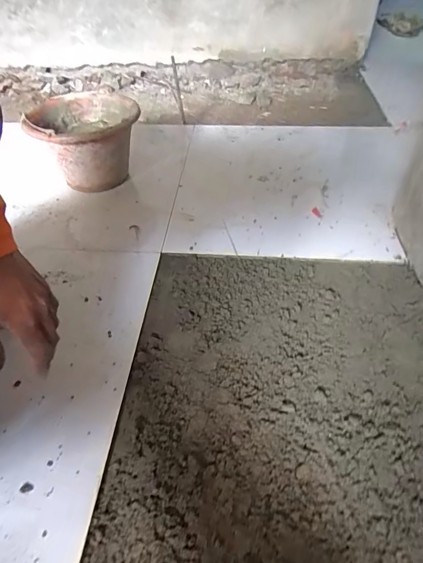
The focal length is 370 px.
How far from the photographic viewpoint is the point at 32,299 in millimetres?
371

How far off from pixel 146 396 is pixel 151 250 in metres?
0.338

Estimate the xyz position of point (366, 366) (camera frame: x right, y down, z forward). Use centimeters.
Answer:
(24.1, 13.2, 58.3)

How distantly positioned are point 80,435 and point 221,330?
0.267 metres

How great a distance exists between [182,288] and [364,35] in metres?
1.509

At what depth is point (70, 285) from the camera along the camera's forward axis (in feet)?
2.349

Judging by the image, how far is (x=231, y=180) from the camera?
100.1 cm

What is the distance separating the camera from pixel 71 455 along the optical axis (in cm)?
49.1

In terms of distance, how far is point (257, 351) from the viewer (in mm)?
610

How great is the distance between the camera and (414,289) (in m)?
0.693

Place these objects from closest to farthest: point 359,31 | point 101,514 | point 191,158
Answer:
point 101,514, point 191,158, point 359,31

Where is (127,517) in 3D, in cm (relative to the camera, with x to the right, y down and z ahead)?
(-10.0, 28.0, 44.5)

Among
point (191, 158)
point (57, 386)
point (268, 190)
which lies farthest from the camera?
point (191, 158)

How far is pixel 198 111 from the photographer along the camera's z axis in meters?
1.497

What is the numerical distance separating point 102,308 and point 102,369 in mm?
131

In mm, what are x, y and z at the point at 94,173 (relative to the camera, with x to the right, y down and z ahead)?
(-282, -262, 908)

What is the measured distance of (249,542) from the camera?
423 millimetres

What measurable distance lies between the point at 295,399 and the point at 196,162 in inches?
30.33

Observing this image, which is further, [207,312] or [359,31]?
[359,31]

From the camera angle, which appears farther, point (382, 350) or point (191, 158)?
point (191, 158)

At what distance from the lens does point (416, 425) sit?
0.514m

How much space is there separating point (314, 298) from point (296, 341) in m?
0.106

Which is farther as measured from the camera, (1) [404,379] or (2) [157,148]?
(2) [157,148]
